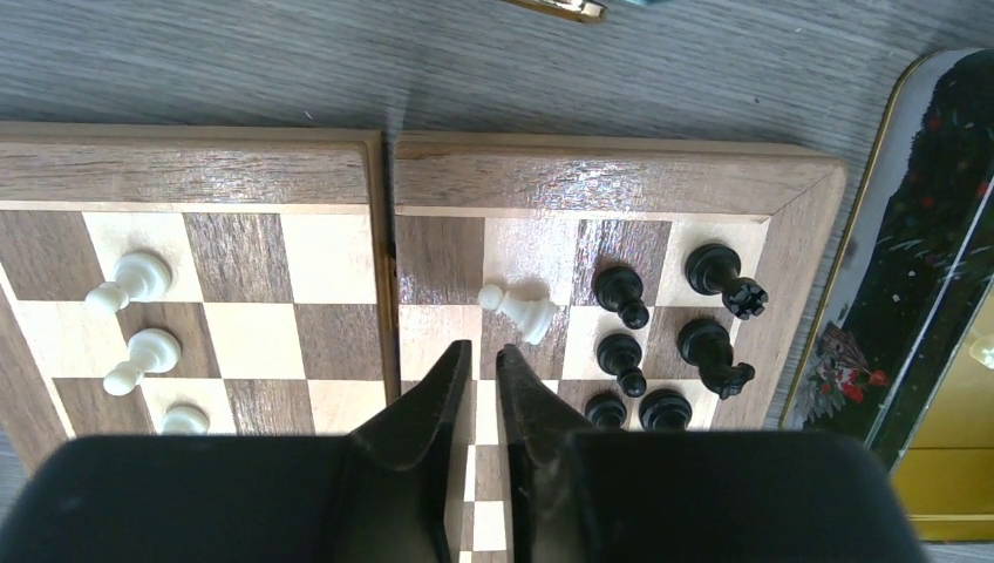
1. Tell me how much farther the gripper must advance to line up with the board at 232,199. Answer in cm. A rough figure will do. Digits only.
4
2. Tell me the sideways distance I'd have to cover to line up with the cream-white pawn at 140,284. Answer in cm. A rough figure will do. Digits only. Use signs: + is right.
-10
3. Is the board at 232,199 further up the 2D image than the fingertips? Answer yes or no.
Yes.
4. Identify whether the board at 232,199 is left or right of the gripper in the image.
left
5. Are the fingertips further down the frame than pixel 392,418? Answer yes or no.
No.
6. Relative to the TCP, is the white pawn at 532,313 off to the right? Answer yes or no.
Yes.
